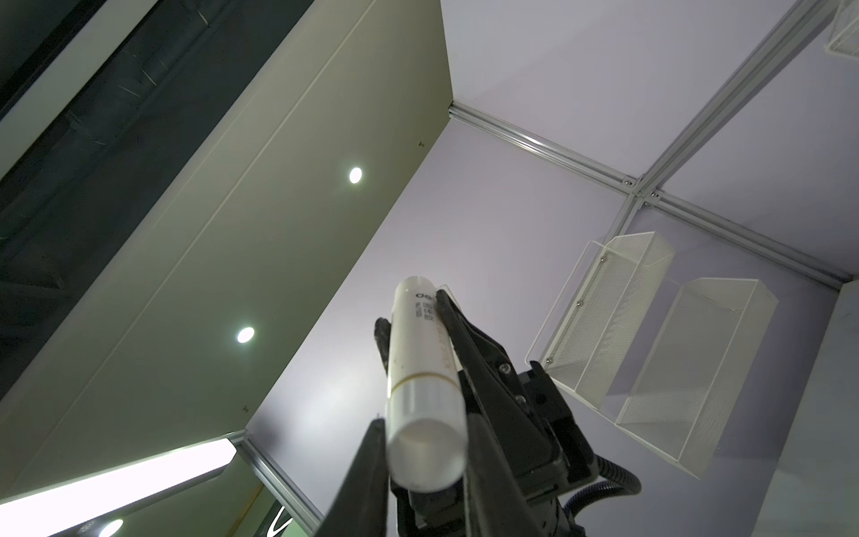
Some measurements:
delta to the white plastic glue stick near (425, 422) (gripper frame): left 0.0 cm, then up 1.9 cm, then back 1.0 cm
